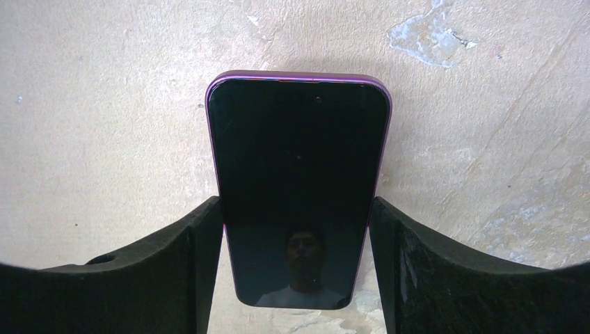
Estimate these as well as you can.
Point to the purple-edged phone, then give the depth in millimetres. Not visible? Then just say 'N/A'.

298,139, 122 mm

